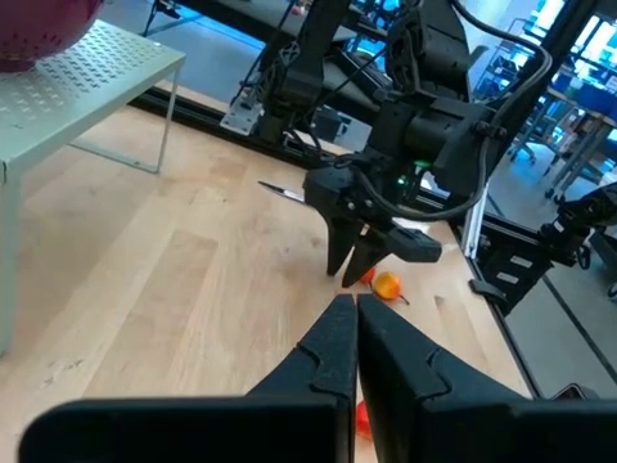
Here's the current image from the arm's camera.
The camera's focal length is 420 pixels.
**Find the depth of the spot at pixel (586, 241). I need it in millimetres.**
804 mm

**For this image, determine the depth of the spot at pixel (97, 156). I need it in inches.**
20.3 in

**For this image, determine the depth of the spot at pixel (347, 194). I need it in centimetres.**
40.7 cm

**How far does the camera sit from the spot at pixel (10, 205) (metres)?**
0.219 m

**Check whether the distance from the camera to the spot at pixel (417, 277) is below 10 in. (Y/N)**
N

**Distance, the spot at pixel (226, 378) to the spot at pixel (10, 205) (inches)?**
7.6 in

